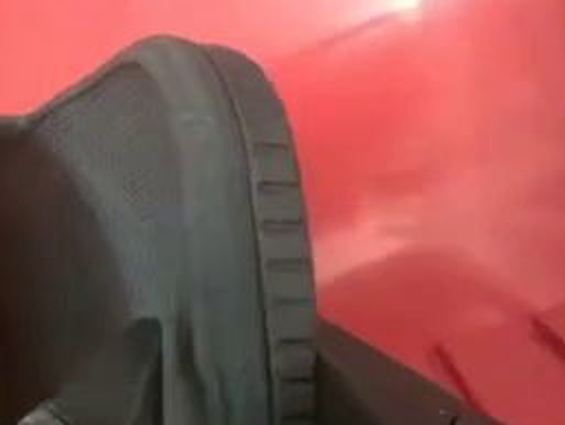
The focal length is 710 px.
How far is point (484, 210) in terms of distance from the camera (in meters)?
0.240

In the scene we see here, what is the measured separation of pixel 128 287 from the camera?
112mm

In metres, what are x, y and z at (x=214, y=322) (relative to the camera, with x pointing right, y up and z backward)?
(-0.009, -0.014, -0.091)

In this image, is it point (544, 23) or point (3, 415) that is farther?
point (544, 23)

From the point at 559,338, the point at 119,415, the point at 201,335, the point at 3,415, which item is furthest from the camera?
the point at 559,338

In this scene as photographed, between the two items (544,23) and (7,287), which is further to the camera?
(544,23)

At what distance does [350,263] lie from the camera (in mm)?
242

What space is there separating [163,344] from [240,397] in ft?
0.046

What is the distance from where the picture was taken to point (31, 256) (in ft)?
0.431

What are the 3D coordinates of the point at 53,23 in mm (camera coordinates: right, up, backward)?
(-77, 64, -232)

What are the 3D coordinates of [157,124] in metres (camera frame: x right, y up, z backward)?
(-0.018, 0.013, -0.102)

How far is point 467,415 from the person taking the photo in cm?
7.6

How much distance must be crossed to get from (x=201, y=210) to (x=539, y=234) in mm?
174

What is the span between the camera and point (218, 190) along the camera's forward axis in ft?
0.304

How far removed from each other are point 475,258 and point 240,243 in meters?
0.164

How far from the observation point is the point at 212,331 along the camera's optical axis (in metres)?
0.091

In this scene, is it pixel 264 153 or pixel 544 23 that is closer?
pixel 264 153

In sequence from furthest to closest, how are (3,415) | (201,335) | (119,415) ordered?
(3,415)
(201,335)
(119,415)

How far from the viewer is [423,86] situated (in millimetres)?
236

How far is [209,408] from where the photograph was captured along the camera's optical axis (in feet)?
0.300

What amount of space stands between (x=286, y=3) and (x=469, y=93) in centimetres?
6.4

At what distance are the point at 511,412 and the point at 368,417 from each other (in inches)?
5.06
